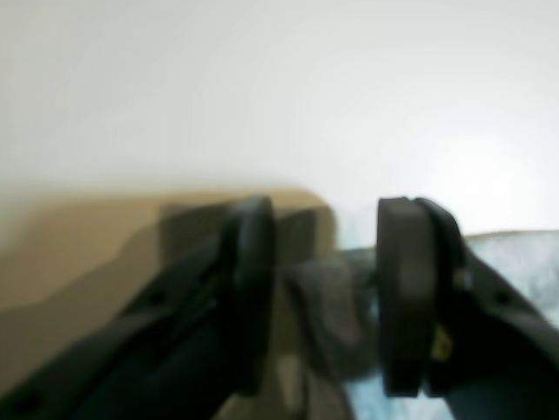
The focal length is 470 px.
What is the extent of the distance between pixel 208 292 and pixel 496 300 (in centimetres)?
5.2

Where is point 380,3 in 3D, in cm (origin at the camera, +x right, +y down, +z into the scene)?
(2.7, -5.4, 12.6)

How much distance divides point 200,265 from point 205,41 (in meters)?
0.056

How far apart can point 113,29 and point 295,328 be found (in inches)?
3.24

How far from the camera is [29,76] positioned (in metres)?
0.111

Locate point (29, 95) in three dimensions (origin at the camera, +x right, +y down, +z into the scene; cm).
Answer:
(-5.3, -2.4, 11.1)

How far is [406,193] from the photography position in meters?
0.133

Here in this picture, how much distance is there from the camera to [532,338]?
2.54 inches

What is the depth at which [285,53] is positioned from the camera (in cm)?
12.2

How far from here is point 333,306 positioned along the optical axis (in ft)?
0.391

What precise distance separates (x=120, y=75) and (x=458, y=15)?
0.090m

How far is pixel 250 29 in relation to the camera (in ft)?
0.394

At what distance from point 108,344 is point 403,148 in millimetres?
93

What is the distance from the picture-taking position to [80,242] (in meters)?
0.117

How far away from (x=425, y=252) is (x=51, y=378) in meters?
0.063

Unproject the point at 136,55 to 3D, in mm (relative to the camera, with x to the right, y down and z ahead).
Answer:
(-32, -35, 115)

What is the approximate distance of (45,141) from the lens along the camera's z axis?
4.44 inches

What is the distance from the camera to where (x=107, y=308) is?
0.119 meters
